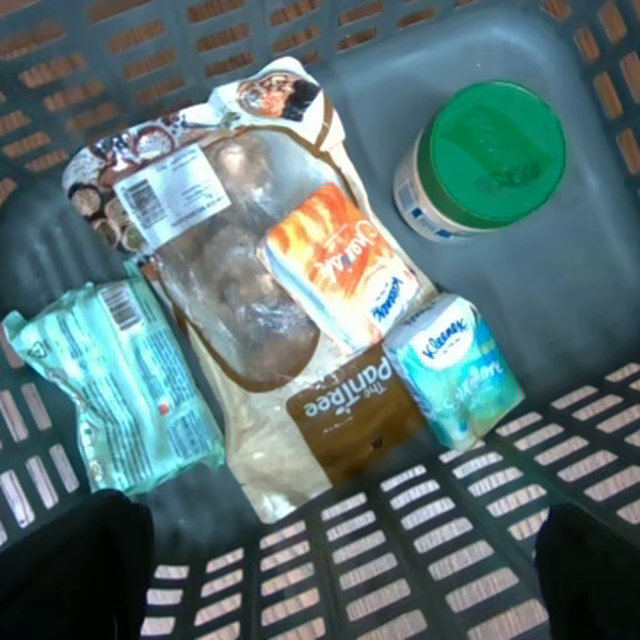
From the end effector fingertips to the green ribbed lid at (491, 143) it is 21.3 cm.
